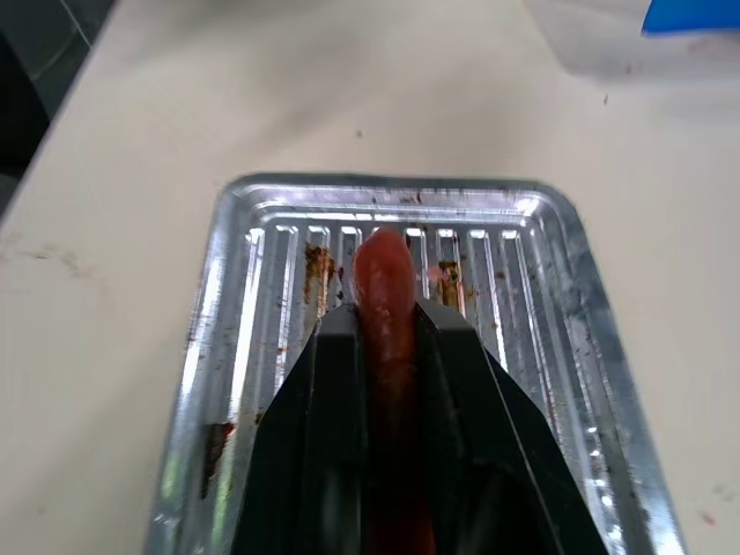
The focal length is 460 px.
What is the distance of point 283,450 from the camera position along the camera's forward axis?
0.061 metres

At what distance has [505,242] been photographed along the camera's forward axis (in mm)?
183

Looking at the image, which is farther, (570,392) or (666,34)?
(666,34)

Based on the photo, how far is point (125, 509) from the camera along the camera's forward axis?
0.130 metres

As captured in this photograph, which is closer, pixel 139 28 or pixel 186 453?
pixel 186 453

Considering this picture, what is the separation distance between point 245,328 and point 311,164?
3.27 inches

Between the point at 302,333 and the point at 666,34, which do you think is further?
the point at 666,34

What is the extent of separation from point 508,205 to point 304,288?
0.300ft

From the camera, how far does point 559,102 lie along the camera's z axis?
0.236 metres

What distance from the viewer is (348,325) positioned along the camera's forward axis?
3.12 inches

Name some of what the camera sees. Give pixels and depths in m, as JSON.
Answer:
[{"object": "sausage", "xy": [386, 303], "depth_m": 0.084}]

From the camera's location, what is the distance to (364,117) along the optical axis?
0.223m

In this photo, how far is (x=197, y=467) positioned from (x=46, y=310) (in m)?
0.084

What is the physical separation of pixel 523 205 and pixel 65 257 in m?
0.183

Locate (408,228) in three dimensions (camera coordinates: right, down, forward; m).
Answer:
(0.018, -0.019, 0.184)

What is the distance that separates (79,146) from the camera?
0.205 m

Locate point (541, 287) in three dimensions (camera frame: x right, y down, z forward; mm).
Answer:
(67, 4, 173)

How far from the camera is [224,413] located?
0.142 meters
